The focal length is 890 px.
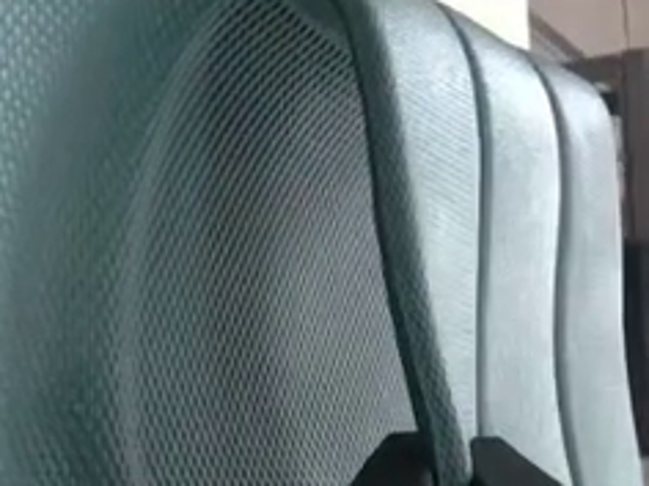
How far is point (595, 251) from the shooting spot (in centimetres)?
14.8

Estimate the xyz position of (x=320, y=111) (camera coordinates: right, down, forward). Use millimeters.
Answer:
(0, -17, 122)

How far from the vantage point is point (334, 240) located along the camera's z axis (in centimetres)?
12.3

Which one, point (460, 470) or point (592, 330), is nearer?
point (460, 470)

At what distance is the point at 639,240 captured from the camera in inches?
107.22

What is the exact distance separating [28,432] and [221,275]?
3.1cm

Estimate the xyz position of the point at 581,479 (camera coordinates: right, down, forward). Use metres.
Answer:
(0.040, 0.036, 0.134)

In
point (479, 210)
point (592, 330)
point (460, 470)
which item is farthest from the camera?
point (592, 330)

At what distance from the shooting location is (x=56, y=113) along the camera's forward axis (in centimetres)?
9.9

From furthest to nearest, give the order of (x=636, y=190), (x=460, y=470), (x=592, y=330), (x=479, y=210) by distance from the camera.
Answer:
(x=636, y=190) > (x=592, y=330) > (x=479, y=210) > (x=460, y=470)

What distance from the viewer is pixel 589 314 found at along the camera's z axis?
143 mm

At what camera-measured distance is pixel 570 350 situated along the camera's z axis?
13.7 cm

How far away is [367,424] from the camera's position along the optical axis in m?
0.12

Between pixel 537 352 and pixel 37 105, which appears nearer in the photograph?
pixel 37 105

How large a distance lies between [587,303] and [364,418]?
4.5cm

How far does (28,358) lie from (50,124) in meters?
0.03

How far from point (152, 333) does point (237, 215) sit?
0.064ft

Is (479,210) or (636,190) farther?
(636,190)

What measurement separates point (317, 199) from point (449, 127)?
0.067ft

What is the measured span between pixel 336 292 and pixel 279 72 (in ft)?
0.10

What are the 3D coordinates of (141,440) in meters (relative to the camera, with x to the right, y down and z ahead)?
(-0.021, 0.023, 0.103)

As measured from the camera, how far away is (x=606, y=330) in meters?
0.15

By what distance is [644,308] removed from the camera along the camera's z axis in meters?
2.46
